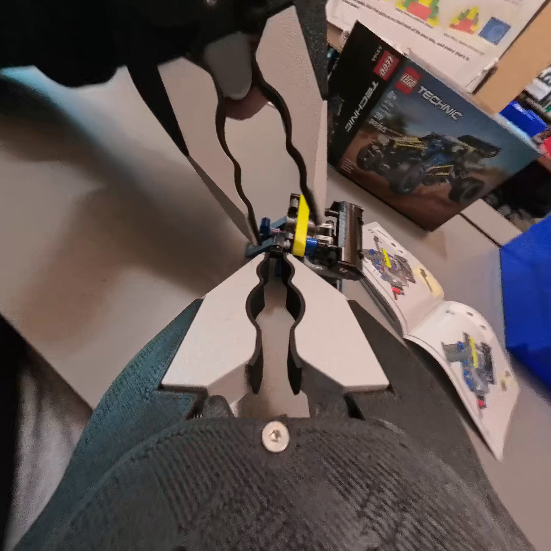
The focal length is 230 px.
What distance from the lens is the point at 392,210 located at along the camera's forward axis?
1.209ft

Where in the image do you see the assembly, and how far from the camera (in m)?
[298, 230], 0.165 m

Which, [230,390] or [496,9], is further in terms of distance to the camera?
[496,9]

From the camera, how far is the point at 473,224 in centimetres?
46.7

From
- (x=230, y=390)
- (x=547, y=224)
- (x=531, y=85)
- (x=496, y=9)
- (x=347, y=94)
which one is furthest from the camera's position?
(x=531, y=85)

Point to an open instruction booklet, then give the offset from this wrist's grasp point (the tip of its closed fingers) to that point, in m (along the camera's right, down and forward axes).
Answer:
[446,343], offset (0.172, 0.082, 0.079)

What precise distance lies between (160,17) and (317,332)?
155 millimetres

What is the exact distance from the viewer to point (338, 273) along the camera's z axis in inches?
6.98

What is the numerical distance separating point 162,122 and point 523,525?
1.275 feet

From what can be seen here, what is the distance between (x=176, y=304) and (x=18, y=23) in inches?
8.14

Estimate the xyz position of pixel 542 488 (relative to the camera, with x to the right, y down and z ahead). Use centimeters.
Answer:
(24.6, 19.5, 21.3)

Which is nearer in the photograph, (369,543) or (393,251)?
(369,543)

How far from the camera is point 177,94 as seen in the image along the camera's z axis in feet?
0.384

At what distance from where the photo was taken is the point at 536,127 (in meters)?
1.281

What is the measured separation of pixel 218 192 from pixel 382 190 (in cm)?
30.6

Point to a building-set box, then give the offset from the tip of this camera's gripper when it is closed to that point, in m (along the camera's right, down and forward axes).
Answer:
[417,143], offset (0.183, -0.155, 0.144)

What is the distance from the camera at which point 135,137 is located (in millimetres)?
237

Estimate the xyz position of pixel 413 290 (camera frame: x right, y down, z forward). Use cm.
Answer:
(15.7, 1.8, 26.4)

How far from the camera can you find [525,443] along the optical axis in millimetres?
231

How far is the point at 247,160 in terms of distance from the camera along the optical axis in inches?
11.42
